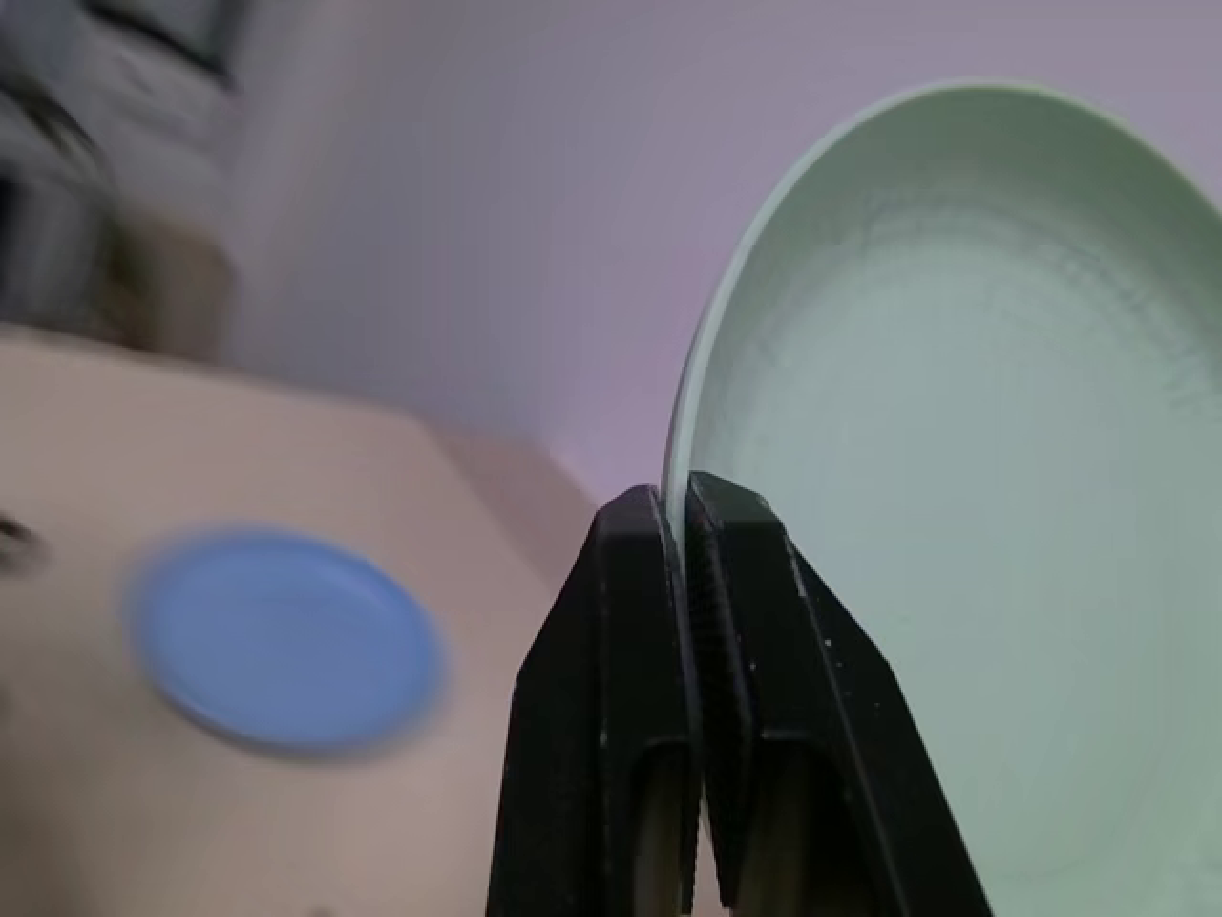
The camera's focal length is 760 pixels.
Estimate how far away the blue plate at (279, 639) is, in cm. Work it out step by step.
Actual size ≈ 19.7 cm
Opposite edges: (133, 605), (441, 678)
Size in pixels = √((441 − 133)² + (678 − 605)²) = 317 px
Distance = focal length × actual size ÷ size in pixels = 760 × 19.7 ÷ 317 = 47.2 cm
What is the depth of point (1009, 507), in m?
0.141
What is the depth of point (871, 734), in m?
0.062
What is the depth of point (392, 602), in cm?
56.5
